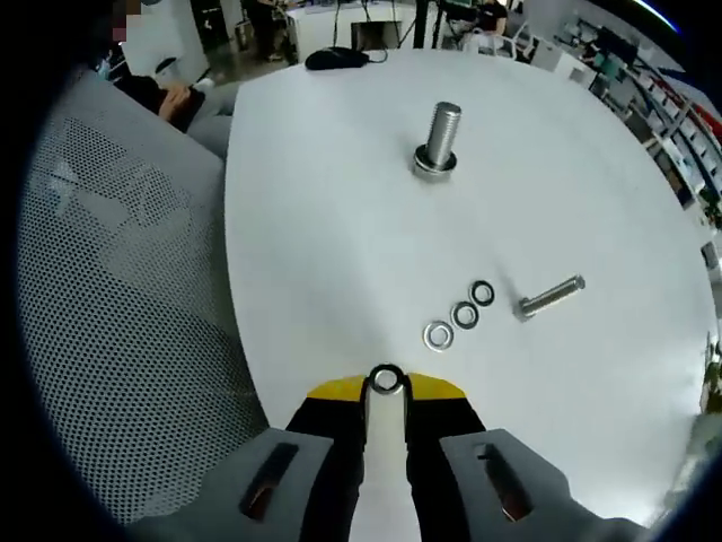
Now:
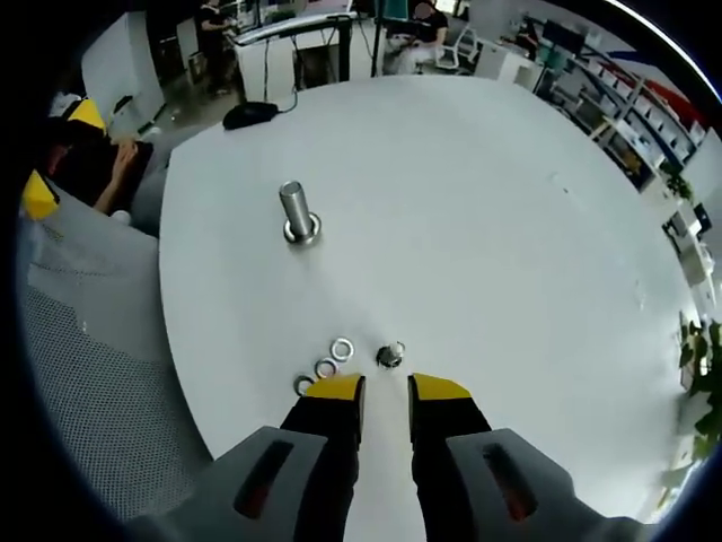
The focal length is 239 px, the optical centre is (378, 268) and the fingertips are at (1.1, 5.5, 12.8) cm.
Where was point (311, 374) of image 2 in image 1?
[449, 319]
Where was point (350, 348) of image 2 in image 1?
[491, 294]
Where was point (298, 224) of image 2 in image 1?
[440, 150]
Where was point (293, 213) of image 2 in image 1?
[440, 137]
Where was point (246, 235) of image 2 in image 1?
[356, 161]
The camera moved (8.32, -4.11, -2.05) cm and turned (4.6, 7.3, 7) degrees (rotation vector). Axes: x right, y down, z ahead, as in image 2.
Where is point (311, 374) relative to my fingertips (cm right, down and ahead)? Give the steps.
In image 1: (449, 319)
Lens distortion: too large to triangulate
Depth ≈ 16.8 cm
Right of the camera ≈ -5.2 cm
Down from the camera ≈ 8.3 cm
Offset = (right, down, depth) - fingertips = (-5.2, 8.3, 16.8) - (1.1, 5.5, 12.8) = (-6.3, 2.8, 4.0) cm
Would the fingertips close on that exact spot? no
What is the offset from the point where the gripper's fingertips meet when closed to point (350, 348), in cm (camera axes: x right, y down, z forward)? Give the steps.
In image 1: (491, 294)
Lens distortion: too large to triangulate
Depth ≈ 18.0 cm
Right of the camera ≈ -2.2 cm
Down from the camera ≈ 6.3 cm
Offset = (right, down, depth) - fingertips = (-2.2, 6.3, 18.0) - (1.1, 5.5, 12.8) = (-3.3, 0.8, 5.2) cm
Would the fingertips close on that exact spot? no
